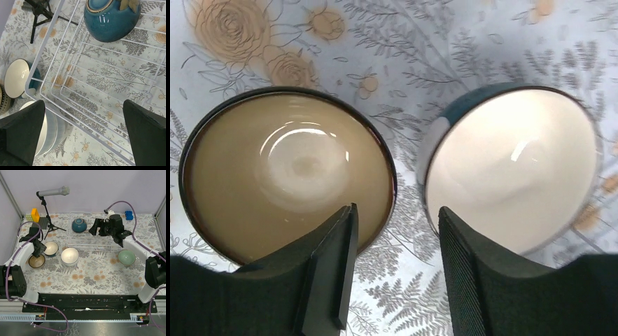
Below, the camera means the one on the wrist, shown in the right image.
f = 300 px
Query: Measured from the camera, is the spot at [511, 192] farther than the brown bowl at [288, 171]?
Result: yep
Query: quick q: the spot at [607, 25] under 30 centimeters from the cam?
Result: yep
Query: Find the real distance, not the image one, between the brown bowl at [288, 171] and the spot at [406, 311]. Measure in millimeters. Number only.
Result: 186
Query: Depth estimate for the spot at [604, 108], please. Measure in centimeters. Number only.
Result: 23.7
